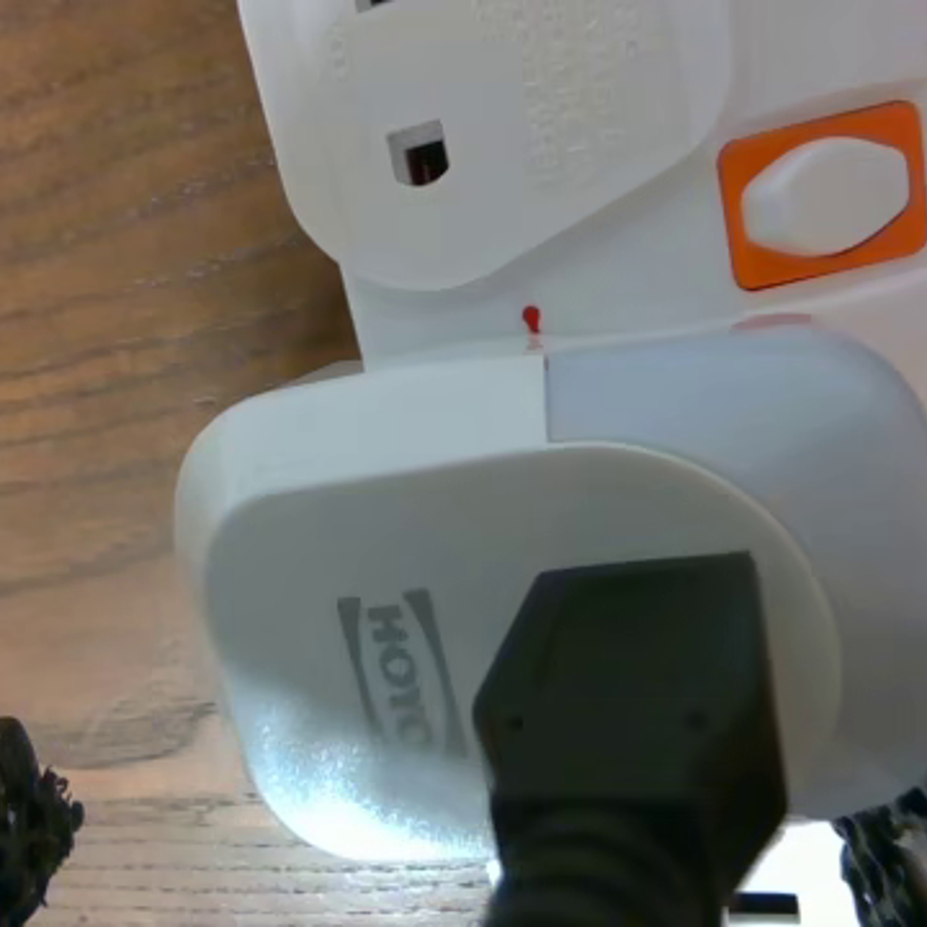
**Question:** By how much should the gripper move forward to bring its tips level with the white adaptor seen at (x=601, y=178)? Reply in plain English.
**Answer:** For the fingertips to be even with the white adaptor seen at (x=601, y=178), the arm must advance 0.018 meters.

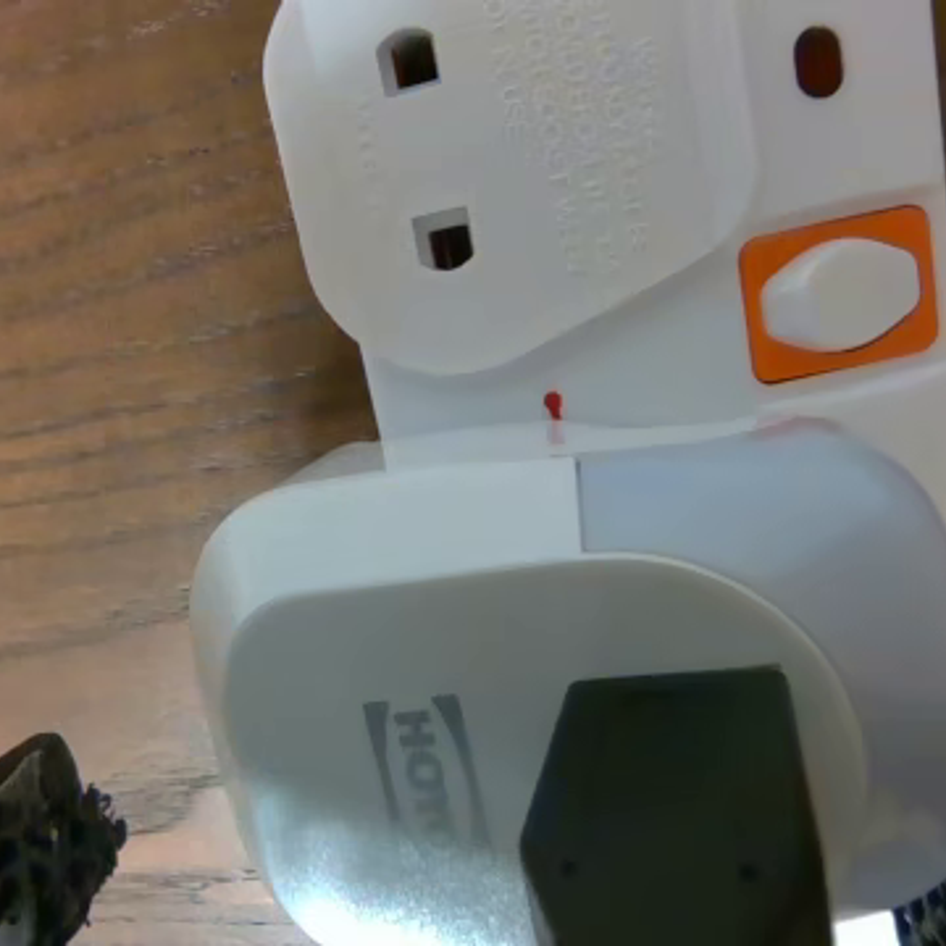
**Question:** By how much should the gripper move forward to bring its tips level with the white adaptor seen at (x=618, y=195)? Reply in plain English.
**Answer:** For the fingertips to be even with the white adaptor seen at (x=618, y=195), the arm must advance 0.018 meters.

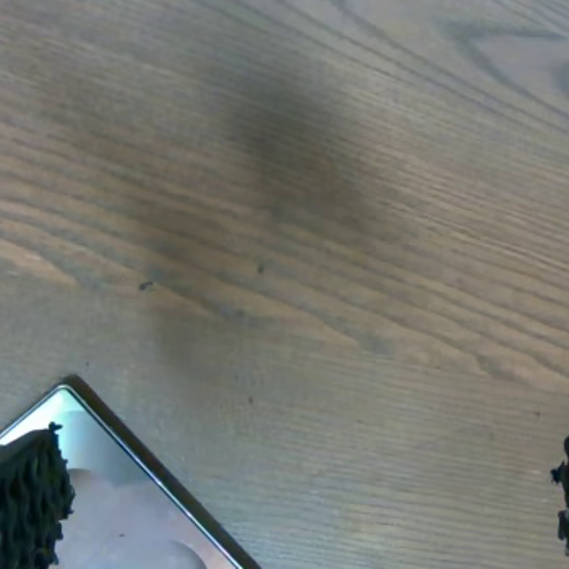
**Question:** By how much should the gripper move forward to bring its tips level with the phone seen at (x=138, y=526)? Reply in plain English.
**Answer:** For the fingertips to be even with the phone seen at (x=138, y=526), the arm must advance 0.107 meters.

